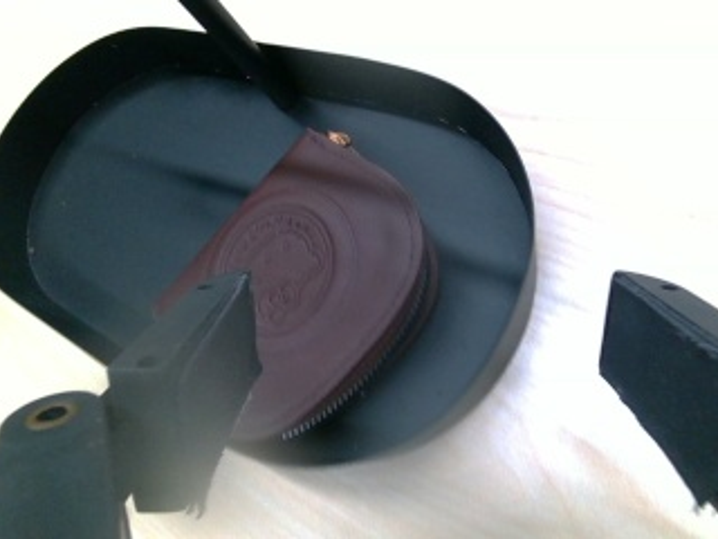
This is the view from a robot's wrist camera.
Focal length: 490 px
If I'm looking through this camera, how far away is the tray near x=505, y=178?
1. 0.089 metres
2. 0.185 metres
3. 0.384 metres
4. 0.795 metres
2
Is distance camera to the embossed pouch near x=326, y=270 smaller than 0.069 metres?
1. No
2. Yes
1
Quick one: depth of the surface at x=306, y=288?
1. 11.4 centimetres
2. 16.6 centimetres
2
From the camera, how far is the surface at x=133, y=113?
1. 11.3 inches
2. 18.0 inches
1
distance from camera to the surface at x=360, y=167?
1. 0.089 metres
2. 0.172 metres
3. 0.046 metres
2
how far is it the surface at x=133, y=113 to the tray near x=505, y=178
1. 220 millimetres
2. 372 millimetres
1
